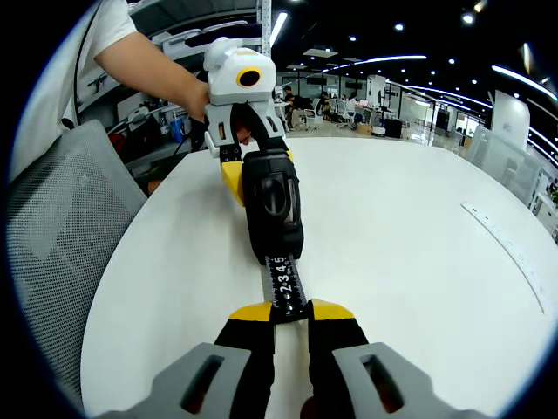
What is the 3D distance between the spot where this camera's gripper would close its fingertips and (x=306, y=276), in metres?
0.031

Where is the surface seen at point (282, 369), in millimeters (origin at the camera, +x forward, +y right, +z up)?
(89, -3, -101)

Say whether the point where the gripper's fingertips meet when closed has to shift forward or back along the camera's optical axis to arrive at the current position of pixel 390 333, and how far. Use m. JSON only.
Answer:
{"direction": "back", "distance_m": 0.025}

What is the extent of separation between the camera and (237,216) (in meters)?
0.225

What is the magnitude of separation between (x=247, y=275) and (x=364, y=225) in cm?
14.1

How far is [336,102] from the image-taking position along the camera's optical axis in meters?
4.359

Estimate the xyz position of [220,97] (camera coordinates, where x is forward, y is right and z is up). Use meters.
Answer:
(0.164, -0.073, 0.128)

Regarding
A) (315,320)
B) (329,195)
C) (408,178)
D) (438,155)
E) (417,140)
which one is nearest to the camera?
(315,320)

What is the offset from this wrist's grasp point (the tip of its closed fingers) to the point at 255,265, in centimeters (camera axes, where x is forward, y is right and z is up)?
(3.8, -3.2, 1.5)

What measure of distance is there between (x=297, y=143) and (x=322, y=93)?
232.82 inches

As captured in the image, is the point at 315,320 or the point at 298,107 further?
the point at 298,107

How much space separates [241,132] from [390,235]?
0.729 ft

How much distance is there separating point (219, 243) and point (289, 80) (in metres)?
6.379

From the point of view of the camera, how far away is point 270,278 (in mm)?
129

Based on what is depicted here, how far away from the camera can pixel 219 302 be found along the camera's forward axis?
0.131m

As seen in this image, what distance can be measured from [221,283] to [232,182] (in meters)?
0.097

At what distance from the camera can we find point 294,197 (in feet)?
0.448

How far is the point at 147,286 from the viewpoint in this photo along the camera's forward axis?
13.4cm

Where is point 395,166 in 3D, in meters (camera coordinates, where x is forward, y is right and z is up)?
(0.371, 0.255, 0.112)

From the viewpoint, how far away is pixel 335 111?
444.8cm

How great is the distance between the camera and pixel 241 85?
156 millimetres

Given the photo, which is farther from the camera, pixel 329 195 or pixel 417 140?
pixel 417 140

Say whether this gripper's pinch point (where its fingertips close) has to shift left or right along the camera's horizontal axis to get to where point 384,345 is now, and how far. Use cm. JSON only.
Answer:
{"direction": "right", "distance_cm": 3.4}

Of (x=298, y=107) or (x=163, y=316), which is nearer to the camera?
(x=163, y=316)

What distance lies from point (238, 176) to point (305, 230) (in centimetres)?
9.1

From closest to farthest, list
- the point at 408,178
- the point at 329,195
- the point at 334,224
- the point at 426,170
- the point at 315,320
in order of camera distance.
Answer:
the point at 315,320 → the point at 334,224 → the point at 329,195 → the point at 408,178 → the point at 426,170

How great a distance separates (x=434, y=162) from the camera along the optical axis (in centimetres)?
42.9
